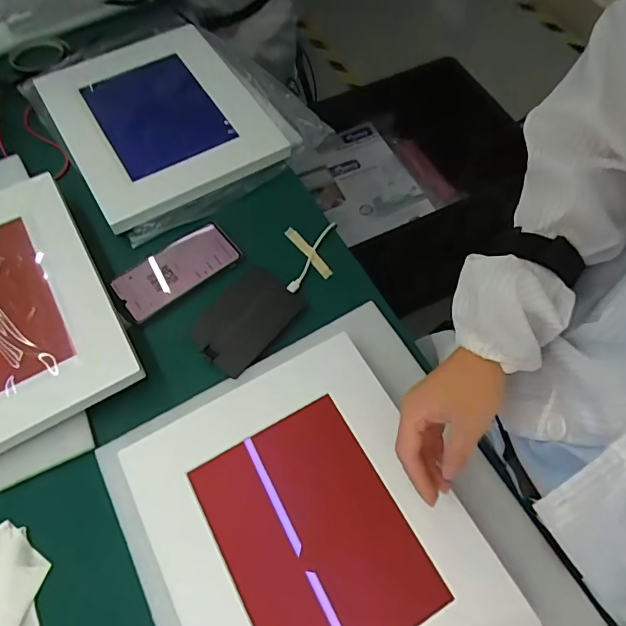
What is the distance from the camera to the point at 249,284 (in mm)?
559

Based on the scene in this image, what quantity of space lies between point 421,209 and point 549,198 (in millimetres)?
788

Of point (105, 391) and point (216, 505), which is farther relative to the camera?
point (105, 391)

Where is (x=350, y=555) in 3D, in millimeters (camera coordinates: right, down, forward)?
(32, 208, 411)

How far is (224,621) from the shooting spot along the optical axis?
1.287 ft

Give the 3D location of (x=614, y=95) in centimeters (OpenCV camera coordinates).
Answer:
(19.6, -14.2, 31.1)

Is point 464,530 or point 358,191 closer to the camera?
point 464,530

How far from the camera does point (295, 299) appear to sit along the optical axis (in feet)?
1.809

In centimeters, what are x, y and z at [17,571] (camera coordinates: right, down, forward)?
(-26.0, 22.8, 42.2)

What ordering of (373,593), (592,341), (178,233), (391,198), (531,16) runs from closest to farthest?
1. (592,341)
2. (373,593)
3. (178,233)
4. (391,198)
5. (531,16)

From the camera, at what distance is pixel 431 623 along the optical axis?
15.23 inches

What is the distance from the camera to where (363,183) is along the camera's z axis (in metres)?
1.139

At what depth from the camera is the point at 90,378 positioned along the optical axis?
0.476 metres

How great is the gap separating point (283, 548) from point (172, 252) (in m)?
0.342

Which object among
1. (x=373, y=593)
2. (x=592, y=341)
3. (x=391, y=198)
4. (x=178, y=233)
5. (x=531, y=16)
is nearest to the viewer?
(x=592, y=341)

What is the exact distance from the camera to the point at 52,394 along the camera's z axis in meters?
0.472

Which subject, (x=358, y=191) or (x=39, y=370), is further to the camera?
(x=358, y=191)

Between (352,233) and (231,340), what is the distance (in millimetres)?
654

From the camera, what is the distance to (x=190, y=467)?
443mm

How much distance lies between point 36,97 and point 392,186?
750 mm

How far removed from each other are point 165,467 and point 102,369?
4.66 inches

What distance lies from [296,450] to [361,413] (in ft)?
0.236

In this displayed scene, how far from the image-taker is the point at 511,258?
361 mm
